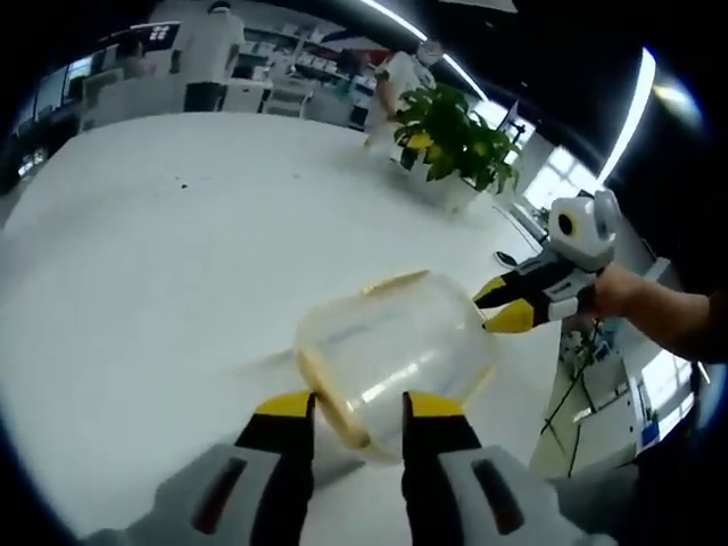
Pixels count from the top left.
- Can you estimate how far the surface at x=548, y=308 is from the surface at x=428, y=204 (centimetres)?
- The distance is about 50.7 cm.
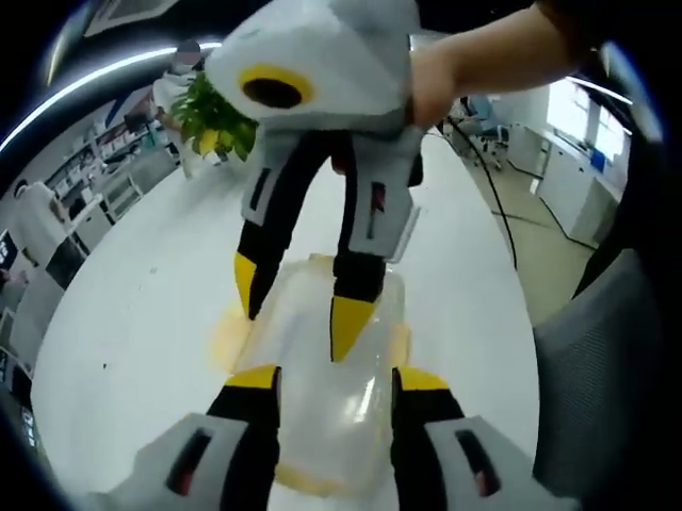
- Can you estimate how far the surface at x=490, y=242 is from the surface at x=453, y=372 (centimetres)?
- The distance is about 22.4 cm.
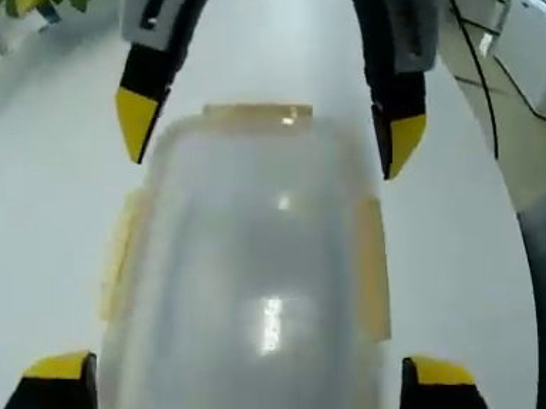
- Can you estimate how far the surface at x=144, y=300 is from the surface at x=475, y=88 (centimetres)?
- The distance is about 235.7 cm.
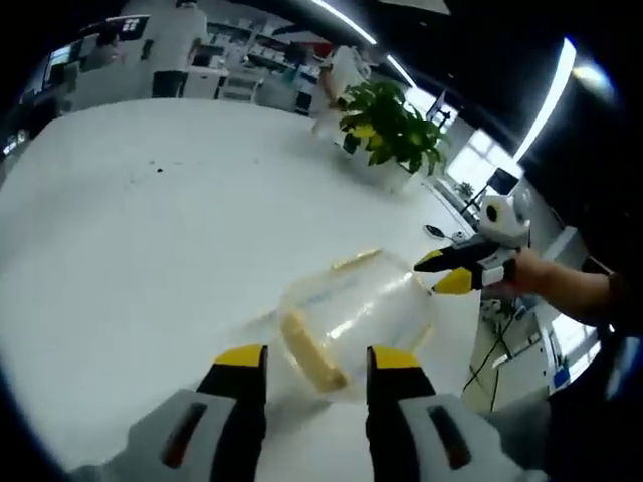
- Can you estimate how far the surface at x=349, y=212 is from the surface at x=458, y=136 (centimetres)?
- The distance is about 530.3 cm.
